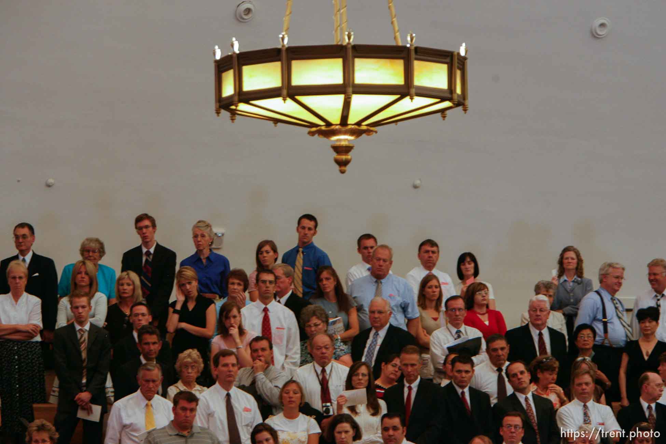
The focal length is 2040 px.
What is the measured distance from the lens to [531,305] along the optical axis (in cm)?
1518

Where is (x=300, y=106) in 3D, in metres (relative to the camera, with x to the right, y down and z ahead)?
(-0.13, -0.48, 8.46)

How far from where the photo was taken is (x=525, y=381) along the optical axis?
13.6m

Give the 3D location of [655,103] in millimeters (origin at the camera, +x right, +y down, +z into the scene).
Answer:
(3261, -1195, 20594)

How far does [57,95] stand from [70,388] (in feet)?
17.0

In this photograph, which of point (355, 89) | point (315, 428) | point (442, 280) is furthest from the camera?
point (442, 280)

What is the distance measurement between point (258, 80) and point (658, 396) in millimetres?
6590

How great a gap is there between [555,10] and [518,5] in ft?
1.35

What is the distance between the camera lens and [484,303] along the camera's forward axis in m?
15.3

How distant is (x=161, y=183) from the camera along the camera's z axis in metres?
18.4

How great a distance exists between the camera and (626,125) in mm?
20547

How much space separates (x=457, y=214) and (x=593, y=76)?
2.13 metres

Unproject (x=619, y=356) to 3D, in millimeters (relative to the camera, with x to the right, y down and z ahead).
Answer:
(2204, 1033, 15680)

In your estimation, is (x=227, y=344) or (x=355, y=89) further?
(x=227, y=344)

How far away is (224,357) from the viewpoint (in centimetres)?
1290

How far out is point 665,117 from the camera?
20.6 meters

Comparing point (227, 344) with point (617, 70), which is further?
point (617, 70)

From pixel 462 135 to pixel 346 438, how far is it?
7682mm

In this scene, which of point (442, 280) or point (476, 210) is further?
point (476, 210)

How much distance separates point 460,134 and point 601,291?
162 inches

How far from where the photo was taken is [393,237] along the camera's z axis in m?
19.3

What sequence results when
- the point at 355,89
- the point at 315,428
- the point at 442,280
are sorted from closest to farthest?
the point at 355,89, the point at 315,428, the point at 442,280

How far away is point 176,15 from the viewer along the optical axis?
1858cm
